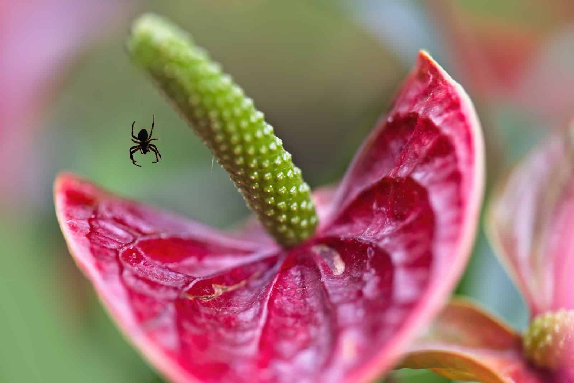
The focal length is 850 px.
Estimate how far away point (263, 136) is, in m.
0.123
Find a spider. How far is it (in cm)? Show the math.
Pixel: (143, 143)
Opposite edges: (140, 166), (153, 115)
Apparent span = sqrt((153 - 140)^2 + (166 - 115)^2) = 53 px
True span: about 1.1 cm
Depth = focal length * true span / apparent span = 850 * 1.1 / 53 = 17.6 cm
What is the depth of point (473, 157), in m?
0.109
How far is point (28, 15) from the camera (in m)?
0.233
